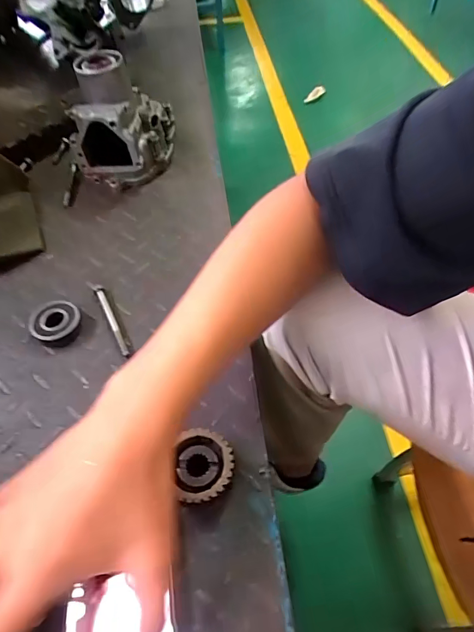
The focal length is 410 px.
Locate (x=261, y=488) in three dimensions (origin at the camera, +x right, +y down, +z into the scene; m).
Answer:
(0.020, 0.141, 0.332)

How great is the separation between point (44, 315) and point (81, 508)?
0.259m

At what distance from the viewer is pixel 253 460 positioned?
1.124 feet

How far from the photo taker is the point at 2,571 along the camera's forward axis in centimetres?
22.2

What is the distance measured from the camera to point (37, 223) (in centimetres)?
55.2

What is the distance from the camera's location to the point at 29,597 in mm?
214

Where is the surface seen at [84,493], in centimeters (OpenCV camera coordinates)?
(-8.6, 10.0, 23.0)

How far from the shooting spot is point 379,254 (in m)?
0.317

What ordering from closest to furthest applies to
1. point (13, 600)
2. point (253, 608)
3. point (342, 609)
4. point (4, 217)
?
point (13, 600)
point (253, 608)
point (4, 217)
point (342, 609)

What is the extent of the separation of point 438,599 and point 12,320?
95.0 centimetres

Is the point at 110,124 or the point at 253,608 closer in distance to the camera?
the point at 253,608

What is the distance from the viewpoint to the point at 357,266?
324 millimetres

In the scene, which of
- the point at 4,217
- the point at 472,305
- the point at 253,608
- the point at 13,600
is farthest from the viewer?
the point at 4,217

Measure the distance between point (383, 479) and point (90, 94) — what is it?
975 millimetres

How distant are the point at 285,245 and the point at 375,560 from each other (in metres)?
0.863

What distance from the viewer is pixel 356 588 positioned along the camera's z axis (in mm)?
857

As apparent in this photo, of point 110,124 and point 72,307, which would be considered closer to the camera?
point 72,307

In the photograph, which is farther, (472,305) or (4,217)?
(4,217)

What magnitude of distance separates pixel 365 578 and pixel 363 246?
0.846 meters

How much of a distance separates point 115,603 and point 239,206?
5.416 ft

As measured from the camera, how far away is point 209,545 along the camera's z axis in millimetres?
307

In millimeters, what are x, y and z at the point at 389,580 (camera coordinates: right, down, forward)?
(325, 563, 865)

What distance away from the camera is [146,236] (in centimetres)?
52.6
